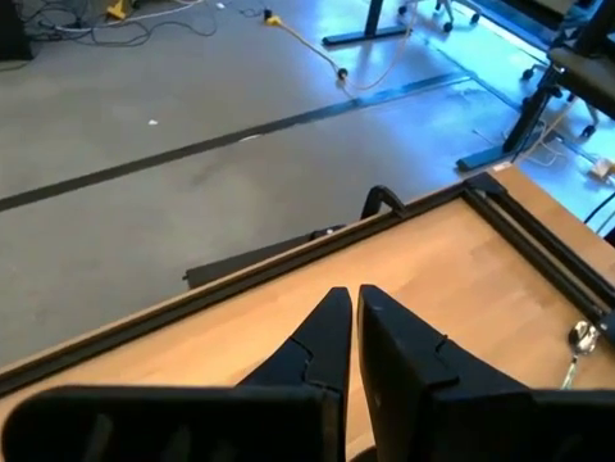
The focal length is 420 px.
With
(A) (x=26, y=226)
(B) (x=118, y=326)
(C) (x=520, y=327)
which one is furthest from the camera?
(A) (x=26, y=226)

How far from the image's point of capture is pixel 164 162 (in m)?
1.969

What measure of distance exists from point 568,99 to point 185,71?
2538 mm

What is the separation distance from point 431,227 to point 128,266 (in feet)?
4.067

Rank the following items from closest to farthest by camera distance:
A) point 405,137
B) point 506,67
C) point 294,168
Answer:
1. point 294,168
2. point 405,137
3. point 506,67

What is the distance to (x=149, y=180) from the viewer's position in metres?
1.879

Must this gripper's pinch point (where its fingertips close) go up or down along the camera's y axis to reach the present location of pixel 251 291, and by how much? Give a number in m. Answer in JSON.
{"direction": "down", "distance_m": 0.068}

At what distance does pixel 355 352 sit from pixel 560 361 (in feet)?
1.012

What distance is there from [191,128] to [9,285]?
3.651ft

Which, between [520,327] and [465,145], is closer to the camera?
[520,327]

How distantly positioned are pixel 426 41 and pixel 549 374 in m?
3.253

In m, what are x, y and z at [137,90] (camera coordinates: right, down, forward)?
(-0.944, -0.779, 2.306)

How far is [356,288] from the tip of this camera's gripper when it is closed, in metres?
0.528

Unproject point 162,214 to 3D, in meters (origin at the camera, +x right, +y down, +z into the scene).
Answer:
(-0.618, -0.068, 1.763)

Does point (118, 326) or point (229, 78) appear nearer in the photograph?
point (118, 326)

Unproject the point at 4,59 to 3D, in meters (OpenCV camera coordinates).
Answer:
(-1.667, -0.941, 2.272)

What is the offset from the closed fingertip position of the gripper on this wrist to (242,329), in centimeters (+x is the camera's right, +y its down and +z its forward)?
(-9.9, 11.3, 45.4)

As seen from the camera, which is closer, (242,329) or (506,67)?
(242,329)

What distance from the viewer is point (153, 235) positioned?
1684 mm

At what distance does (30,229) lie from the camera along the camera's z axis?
1615 mm

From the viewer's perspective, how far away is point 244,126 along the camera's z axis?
2.247 meters

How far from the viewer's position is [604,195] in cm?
228.5

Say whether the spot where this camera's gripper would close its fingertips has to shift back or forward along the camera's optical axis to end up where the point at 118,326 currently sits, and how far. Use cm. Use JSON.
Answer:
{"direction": "forward", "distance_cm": 41.6}

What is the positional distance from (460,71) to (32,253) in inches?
114.63

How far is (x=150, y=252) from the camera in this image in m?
1.630

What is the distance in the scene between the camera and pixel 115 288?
150.4cm

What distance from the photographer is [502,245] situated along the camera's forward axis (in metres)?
0.721
